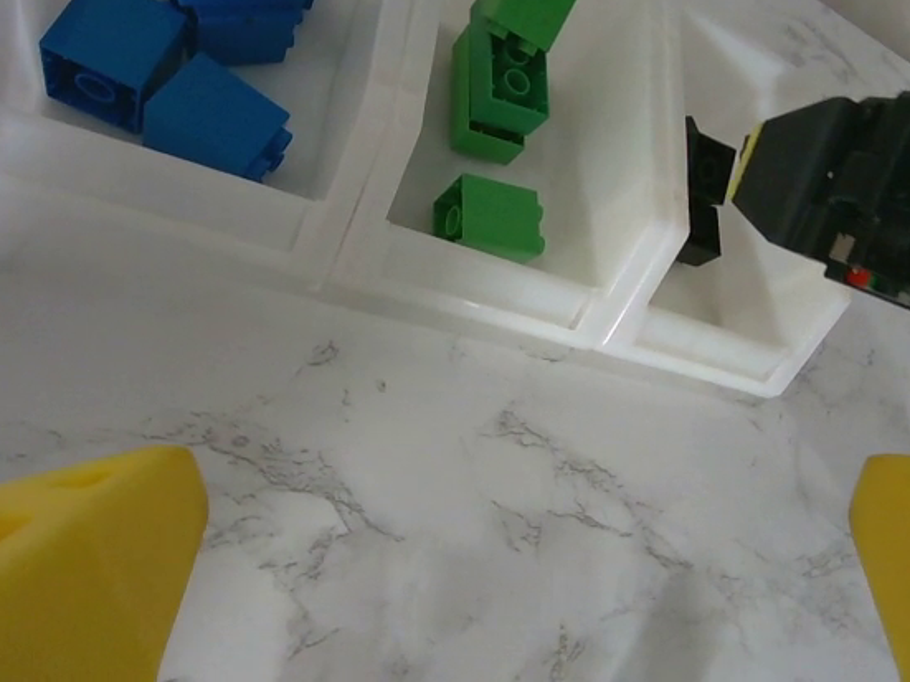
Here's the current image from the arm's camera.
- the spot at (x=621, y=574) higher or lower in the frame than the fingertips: lower
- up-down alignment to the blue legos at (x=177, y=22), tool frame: up by 4 cm
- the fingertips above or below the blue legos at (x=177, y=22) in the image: below
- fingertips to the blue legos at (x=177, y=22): 23 cm
